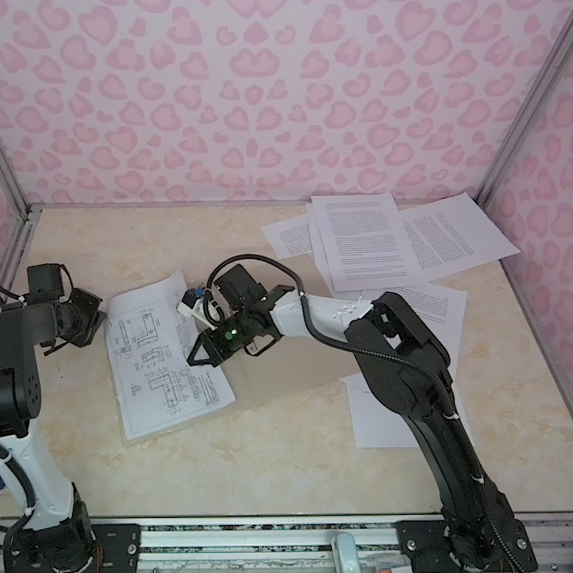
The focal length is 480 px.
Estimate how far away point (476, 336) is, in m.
0.993
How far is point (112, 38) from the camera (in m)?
0.944
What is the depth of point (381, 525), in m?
0.778
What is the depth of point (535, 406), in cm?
90.0
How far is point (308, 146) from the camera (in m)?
1.144
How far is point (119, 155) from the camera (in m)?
1.151
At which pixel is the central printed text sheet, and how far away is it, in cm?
(366, 244), 115.1 cm
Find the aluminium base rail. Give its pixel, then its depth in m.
(350, 559), 0.701 m
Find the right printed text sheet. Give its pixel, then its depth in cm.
(449, 235), 117.0 cm
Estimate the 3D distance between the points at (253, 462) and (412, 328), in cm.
40.3
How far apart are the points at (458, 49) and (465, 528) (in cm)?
84.8
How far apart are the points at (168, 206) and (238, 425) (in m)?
0.593
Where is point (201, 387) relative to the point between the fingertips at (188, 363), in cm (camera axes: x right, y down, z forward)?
2.6, 4.1, -2.2
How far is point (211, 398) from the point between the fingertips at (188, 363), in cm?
8.3
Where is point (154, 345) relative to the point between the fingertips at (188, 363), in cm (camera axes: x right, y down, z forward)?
-7.2, -2.8, 3.1
